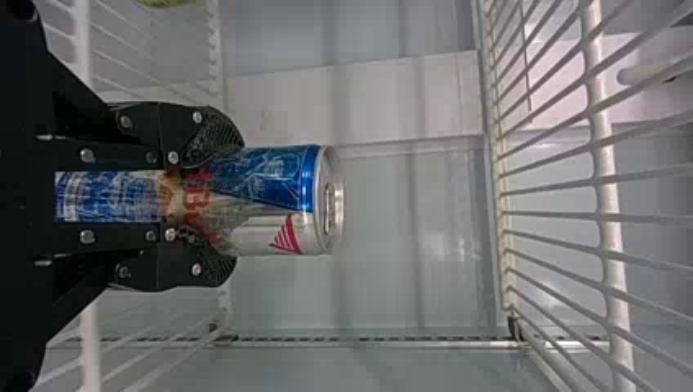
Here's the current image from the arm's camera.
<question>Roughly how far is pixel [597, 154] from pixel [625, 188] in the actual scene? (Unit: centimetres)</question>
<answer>22.8 centimetres.</answer>
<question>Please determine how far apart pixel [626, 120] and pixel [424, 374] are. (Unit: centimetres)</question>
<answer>29.2 centimetres.</answer>
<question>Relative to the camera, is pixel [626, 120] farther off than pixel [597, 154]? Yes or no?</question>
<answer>Yes.</answer>
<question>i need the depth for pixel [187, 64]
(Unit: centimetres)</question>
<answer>38.0 centimetres.</answer>
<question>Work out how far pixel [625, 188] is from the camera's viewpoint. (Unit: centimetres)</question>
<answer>34.0 centimetres.</answer>
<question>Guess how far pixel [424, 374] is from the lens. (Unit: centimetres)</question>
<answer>26.3 centimetres.</answer>
